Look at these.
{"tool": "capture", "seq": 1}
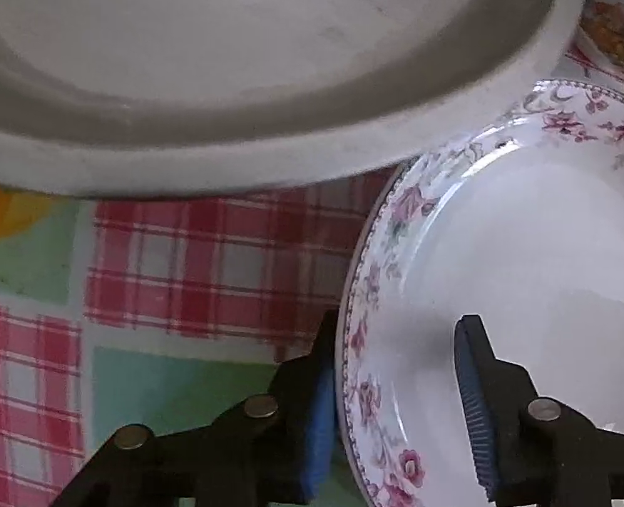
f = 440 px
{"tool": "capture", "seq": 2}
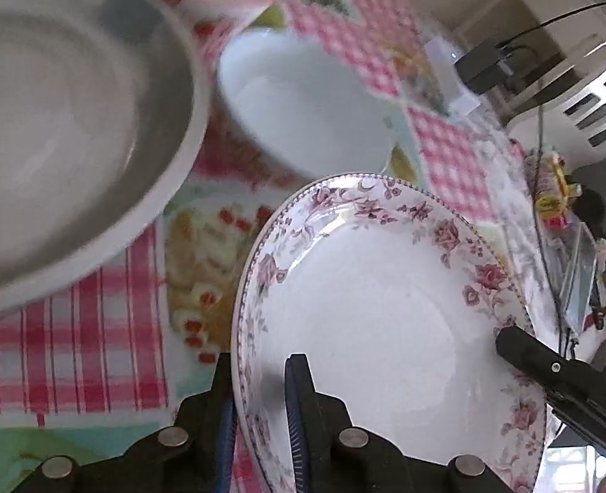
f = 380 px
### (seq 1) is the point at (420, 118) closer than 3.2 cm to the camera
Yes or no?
No.

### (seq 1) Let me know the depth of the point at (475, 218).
Approx. 13.3 cm.

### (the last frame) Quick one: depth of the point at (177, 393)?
Approx. 15.8 cm.

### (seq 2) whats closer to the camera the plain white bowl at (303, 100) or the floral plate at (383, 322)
The floral plate.

